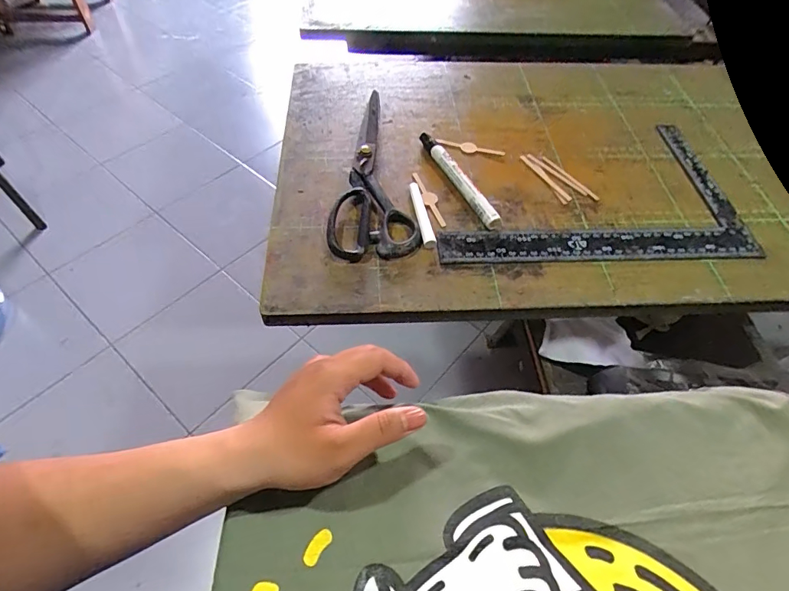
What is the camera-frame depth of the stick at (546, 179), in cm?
48.7
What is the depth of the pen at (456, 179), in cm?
47.2
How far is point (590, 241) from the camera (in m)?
0.478
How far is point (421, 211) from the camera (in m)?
0.433
